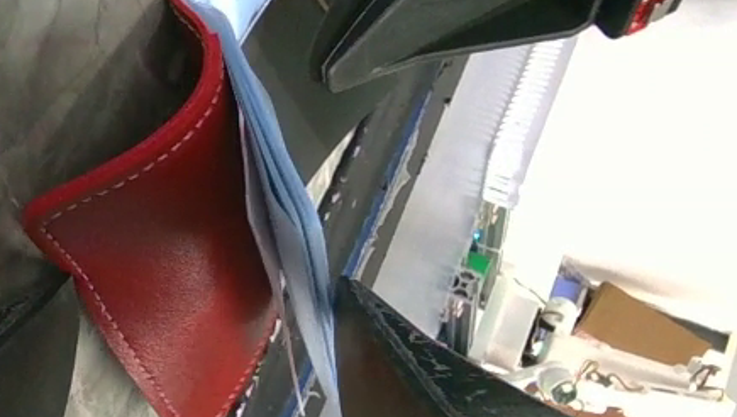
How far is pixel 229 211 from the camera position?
5.99 inches

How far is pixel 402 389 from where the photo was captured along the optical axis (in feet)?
0.298

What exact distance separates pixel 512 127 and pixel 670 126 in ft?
2.914

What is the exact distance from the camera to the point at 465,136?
578mm

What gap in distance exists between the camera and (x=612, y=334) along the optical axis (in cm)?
243.0

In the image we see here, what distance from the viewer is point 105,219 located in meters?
0.129

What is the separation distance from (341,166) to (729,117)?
1297 millimetres

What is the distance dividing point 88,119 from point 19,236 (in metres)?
0.027

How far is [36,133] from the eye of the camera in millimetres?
123

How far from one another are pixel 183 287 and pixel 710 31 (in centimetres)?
123.6

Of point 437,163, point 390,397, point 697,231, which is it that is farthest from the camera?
point 697,231

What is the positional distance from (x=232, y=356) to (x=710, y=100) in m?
1.384

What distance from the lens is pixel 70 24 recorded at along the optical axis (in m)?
0.123

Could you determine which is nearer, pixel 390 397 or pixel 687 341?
pixel 390 397

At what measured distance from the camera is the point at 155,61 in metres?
0.152

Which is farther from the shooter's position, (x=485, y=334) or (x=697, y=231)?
(x=697, y=231)

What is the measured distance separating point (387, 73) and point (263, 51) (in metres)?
0.072

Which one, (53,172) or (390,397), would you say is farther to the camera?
(53,172)

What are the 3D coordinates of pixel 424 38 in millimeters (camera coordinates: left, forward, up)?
(-15, 223, 50)

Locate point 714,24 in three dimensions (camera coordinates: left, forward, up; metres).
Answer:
(-0.508, 1.202, 0.277)

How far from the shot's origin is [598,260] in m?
2.350

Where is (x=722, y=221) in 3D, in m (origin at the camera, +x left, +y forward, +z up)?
(-0.789, 1.830, -0.028)

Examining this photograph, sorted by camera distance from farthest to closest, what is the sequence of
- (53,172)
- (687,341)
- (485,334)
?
(687,341)
(485,334)
(53,172)
